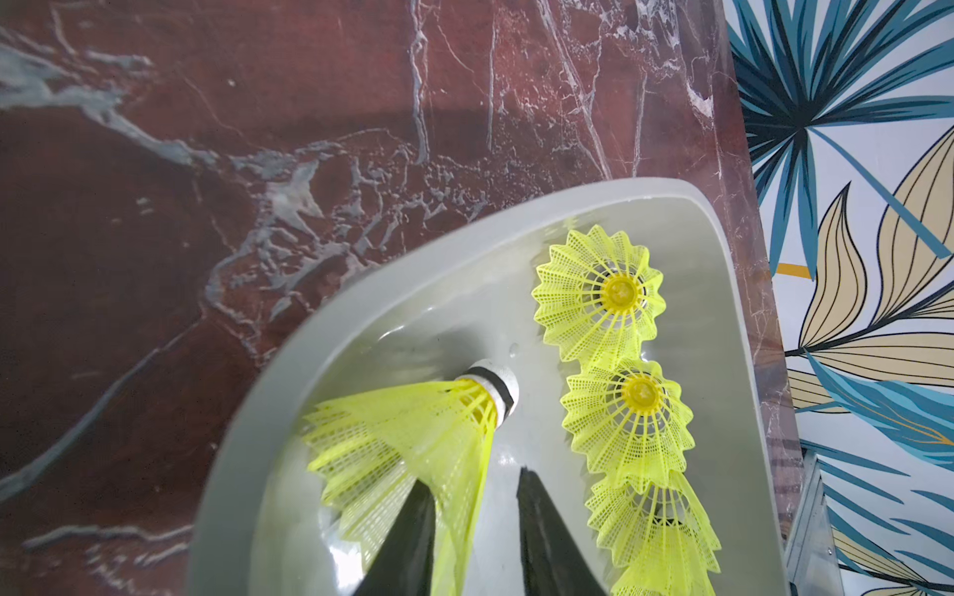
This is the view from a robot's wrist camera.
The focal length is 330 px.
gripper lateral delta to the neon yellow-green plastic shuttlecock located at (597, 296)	Right 2.5 inches.
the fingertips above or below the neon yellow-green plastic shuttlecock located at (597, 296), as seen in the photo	Below.
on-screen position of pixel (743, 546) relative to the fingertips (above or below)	Below.
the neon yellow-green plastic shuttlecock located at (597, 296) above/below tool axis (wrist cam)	Up 0.4 inches.
